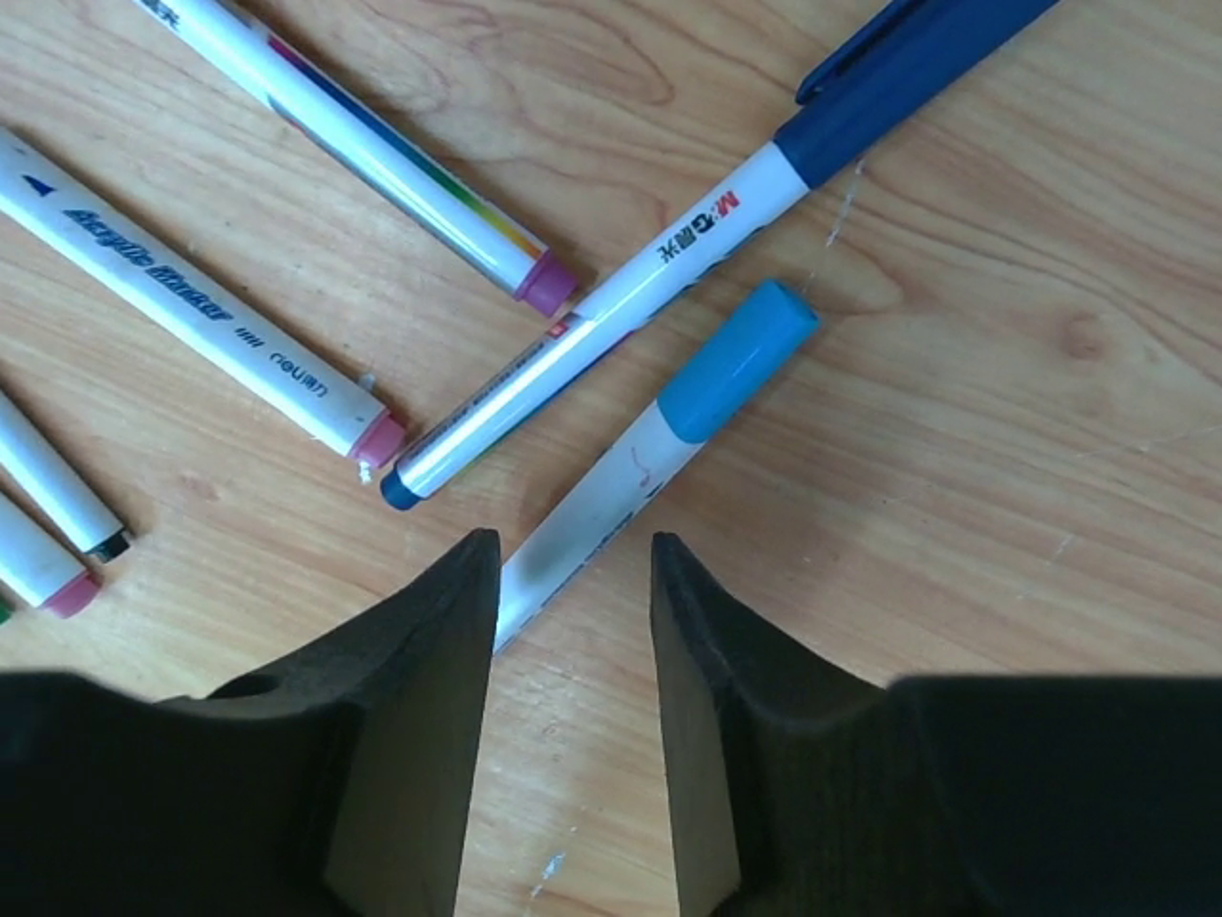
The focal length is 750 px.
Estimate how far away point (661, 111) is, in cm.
12.0
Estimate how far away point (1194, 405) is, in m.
0.128
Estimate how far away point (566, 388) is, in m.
0.137
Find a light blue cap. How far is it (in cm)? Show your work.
Position in the image: (774, 323)
Edges: (672, 428), (798, 297)
Size in the image = √((798 − 672)² + (428 − 297)²) = 182 px
True size ≈ 3.1 cm
Depth = focal length × true size ÷ size in the image = 750 × 3.1 ÷ 182 = 12.8 cm
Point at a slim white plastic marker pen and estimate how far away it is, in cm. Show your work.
Position in the image: (44, 199)
Edges: (170, 330), (207, 279)
Size in the image = √((207 − 170)² + (330 − 279)²) = 63 px
True size ≈ 1.2 cm
Depth = focal length × true size ÷ size in the image = 750 × 1.2 ÷ 63 = 14.3 cm
